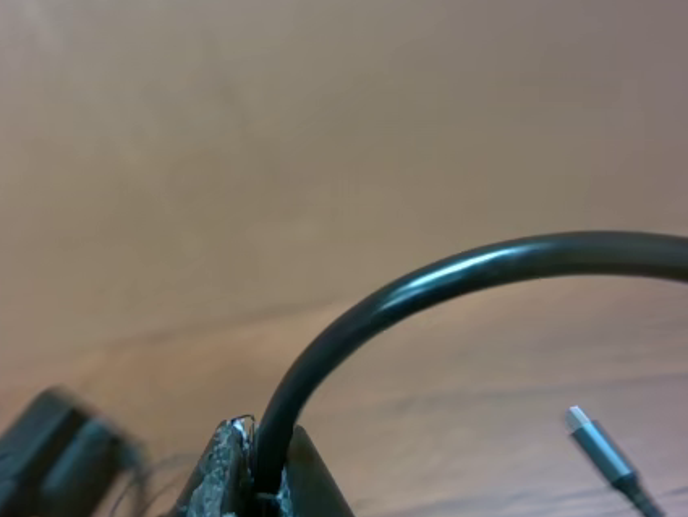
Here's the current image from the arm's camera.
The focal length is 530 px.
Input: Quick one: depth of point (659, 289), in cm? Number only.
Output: 52.2
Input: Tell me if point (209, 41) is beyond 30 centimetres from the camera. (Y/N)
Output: Y
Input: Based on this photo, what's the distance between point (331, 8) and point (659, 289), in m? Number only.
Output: 0.391
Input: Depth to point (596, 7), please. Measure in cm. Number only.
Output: 44.5
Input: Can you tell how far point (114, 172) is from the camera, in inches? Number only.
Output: 21.8
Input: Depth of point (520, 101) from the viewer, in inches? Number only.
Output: 19.5
